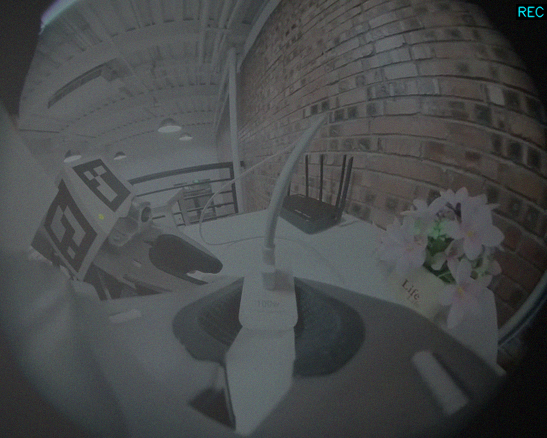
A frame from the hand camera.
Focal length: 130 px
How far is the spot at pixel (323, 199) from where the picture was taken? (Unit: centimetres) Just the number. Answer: 58.8
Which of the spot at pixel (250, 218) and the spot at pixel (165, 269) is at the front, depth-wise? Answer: spot at pixel (165, 269)
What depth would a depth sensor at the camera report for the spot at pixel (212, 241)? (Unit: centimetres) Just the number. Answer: 34.3
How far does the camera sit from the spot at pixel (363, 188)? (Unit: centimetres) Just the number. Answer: 39.9
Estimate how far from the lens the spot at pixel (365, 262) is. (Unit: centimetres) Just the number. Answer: 24.2
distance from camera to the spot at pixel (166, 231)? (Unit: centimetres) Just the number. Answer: 14.1
